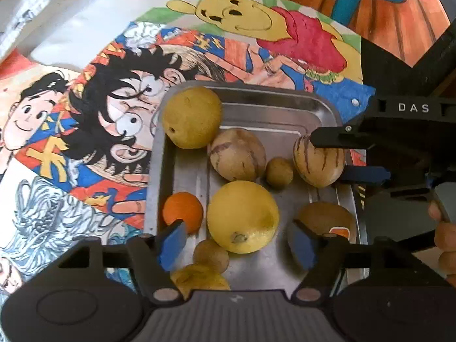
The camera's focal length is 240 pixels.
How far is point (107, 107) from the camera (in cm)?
23.3
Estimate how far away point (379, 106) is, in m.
0.137
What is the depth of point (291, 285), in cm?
19.3
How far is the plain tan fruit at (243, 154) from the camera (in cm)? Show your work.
Real span ≈ 4.9 cm
Edge pixels: (209, 154), (266, 155)
Span in pixels = √((266 − 209)² + (155 − 154)²) = 57 px
Depth = focal length × real span / span in pixels = 240 × 4.9 / 57 = 20.6 cm
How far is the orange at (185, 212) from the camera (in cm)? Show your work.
Real span ≈ 3.3 cm
Edge pixels: (164, 203), (202, 220)
Span in pixels = √((202 − 164)² + (220 − 203)²) = 42 px
Depth = focal length × real span / span in pixels = 240 × 3.3 / 42 = 18.9 cm
